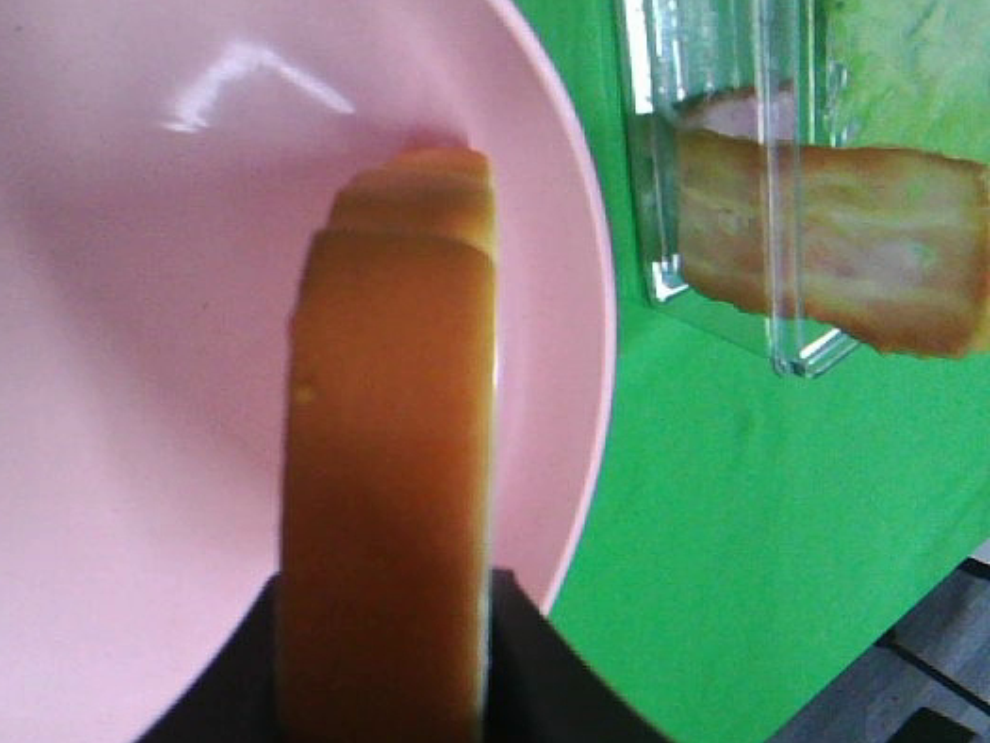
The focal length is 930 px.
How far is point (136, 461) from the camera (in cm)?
18.4
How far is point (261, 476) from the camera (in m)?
0.202
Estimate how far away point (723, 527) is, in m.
0.323
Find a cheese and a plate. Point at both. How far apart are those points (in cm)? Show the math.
Cheese: pixel (393, 325), depth ≈ 7.5 cm
Plate: pixel (57, 187), depth ≈ 15.9 cm
Gap in the image plane ≈ 6.3 cm
Depth gap = 15.9 − 7.5 = 8.4 cm
Total distance = √(gap in the image plane² + depth gap²) = √(6.3² + 8.4²) = 10.5 cm
